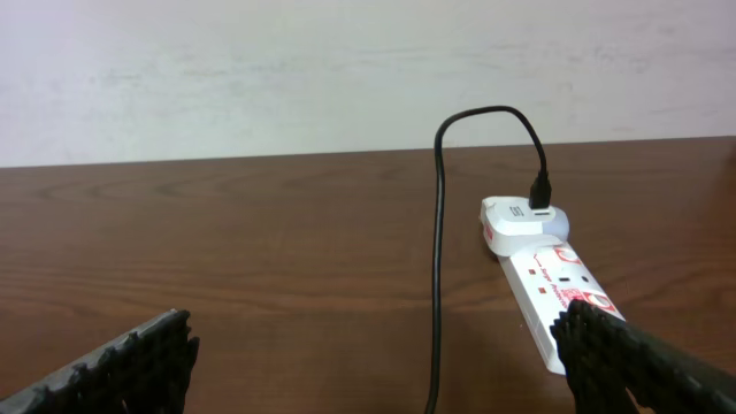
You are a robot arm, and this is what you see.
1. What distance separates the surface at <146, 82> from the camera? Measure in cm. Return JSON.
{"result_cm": 57.4}
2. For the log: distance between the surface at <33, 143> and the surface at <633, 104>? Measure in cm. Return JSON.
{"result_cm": 98.9}
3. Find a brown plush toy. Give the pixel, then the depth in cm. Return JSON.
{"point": null, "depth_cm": null}
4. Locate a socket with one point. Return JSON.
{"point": [552, 289]}
